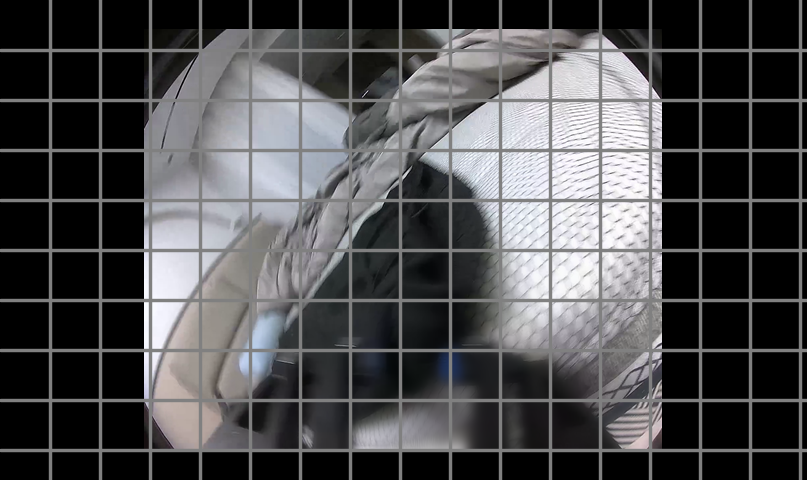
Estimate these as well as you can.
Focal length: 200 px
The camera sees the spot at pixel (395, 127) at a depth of 0.62 meters.
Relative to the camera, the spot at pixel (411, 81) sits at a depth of 0.46 meters.
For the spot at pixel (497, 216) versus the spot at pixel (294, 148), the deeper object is the spot at pixel (294, 148).
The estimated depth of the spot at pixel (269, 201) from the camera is 1.73 meters.
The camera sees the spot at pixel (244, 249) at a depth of 1.40 meters.
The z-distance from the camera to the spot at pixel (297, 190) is 1.75 meters.
